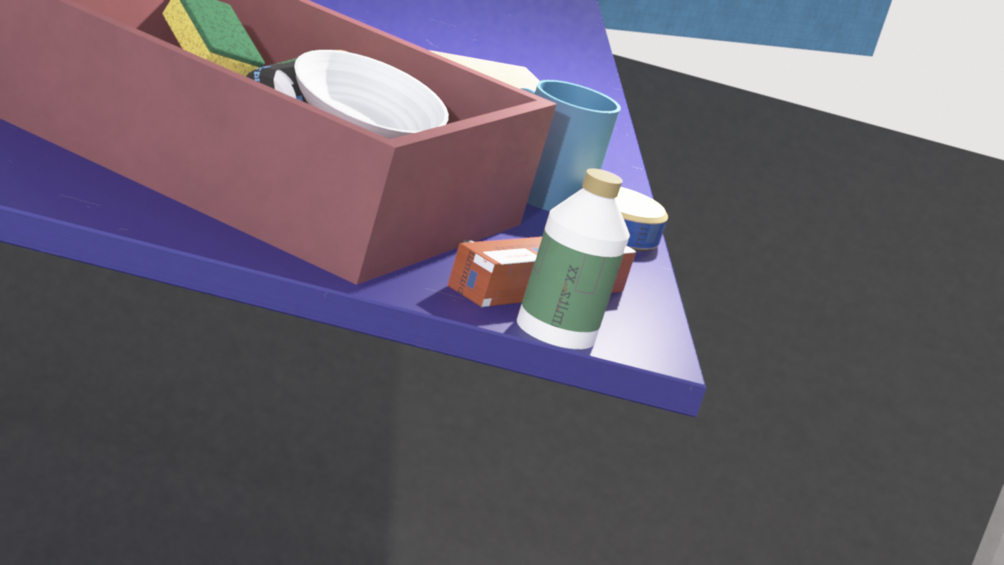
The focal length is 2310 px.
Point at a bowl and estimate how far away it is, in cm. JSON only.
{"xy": [368, 93], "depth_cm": 205.8}
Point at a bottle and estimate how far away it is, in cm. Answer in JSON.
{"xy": [576, 265], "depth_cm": 184.4}
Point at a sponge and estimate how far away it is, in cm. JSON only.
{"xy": [213, 34], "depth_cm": 201.3}
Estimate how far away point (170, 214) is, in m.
1.90
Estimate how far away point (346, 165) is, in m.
1.85
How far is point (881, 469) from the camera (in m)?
4.23
